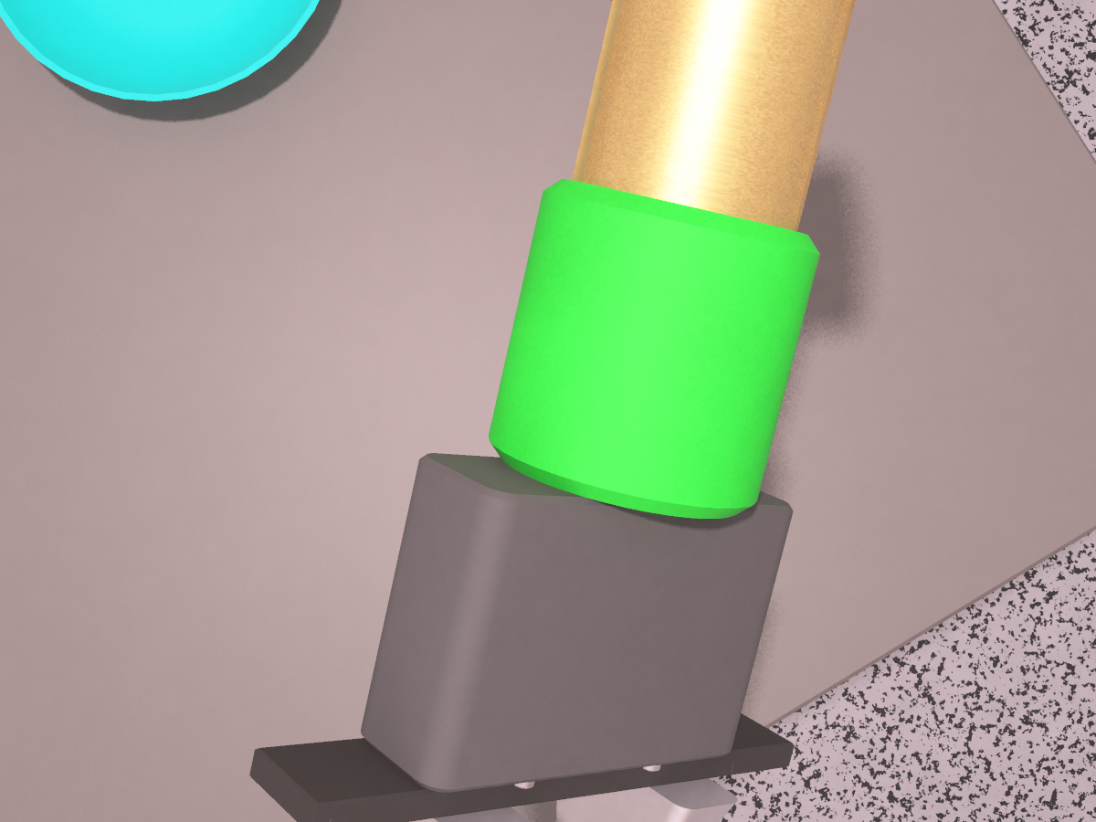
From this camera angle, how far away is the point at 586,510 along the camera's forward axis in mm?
254

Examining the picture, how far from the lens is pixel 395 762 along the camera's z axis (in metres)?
0.257

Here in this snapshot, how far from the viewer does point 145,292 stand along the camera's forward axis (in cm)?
63.5

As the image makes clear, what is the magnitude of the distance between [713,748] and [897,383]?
36.7 centimetres

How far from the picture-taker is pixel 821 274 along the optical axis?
25.04 inches

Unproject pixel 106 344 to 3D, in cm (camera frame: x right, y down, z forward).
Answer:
(-19.8, -3.0, 63.3)

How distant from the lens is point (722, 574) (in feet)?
0.928

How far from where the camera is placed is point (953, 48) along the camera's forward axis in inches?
25.36

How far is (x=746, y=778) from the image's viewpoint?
57.65 inches

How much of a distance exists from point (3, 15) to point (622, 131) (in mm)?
451

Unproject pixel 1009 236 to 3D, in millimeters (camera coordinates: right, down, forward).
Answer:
(208, -79, 637)

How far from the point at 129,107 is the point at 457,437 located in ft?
0.696

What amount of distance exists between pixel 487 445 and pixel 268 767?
0.384 meters

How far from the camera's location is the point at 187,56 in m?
0.635

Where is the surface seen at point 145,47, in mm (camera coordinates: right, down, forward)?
(-181, -164, 637)

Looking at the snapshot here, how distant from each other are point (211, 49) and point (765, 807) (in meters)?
1.074

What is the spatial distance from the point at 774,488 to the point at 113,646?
30.0 cm

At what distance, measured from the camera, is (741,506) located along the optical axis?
0.860 ft
